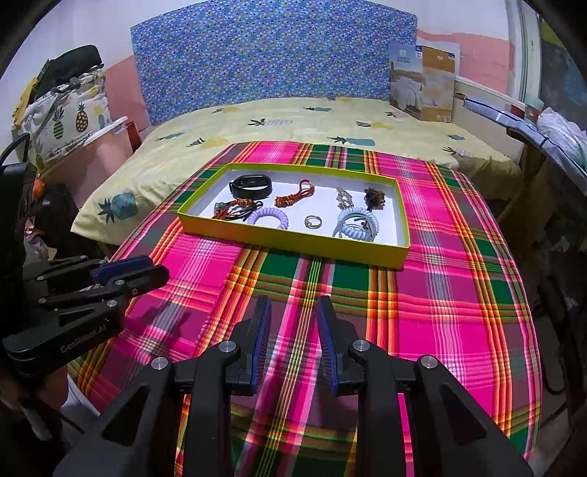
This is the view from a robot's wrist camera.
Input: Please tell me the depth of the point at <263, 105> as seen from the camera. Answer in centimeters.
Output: 114.9
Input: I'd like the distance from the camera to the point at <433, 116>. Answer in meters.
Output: 1.052
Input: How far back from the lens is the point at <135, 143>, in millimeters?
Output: 1045
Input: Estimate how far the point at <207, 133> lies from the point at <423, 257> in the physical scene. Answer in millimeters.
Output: 963
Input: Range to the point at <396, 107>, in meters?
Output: 1.257
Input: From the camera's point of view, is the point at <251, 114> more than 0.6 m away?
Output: yes
